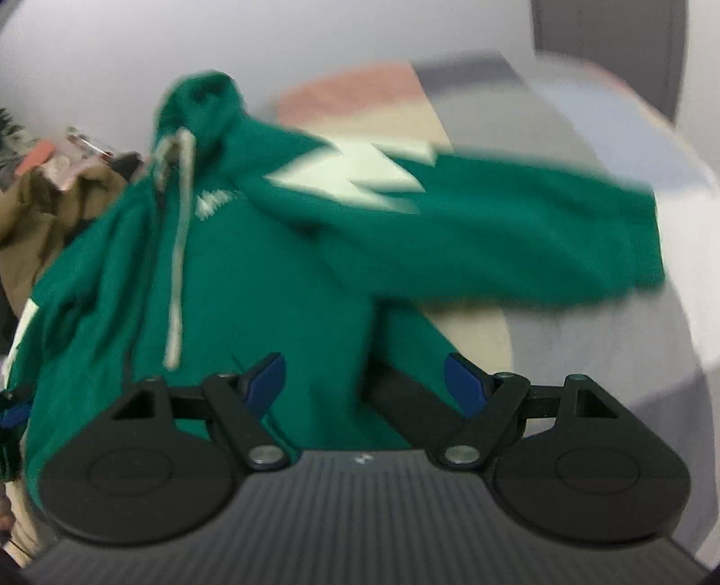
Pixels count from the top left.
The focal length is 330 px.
Operator: What's the distance from my viewpoint to the spot at pixel column 160, row 37?
Robot: Measured from the camera, the spot at pixel column 160, row 37 is 105.2 cm away.
Operator: Estimate the camera's range to the green hoodie at pixel column 270, row 279.
Robot: The green hoodie at pixel column 270, row 279 sits 28.2 cm from the camera.
Operator: If I'm looking through this camera, how far away is the spot at pixel column 326, row 211?
Robot: In this image, the depth of the spot at pixel column 326, row 211 is roughly 25.0 cm.
Operator: How far does the spot at pixel column 125, row 508 lie from the point of view of this shot?
Robot: The spot at pixel column 125, row 508 lies at roughly 3.3 cm from the camera.
Operator: How much distance separates the camera from the spot at pixel column 381, row 296?
Robot: Along the camera's viewing axis, the spot at pixel column 381, row 296 is 23.0 cm out.
Operator: Find the depth of the spot at pixel column 110, row 83.
Robot: The spot at pixel column 110, row 83 is at a depth of 116.2 cm.
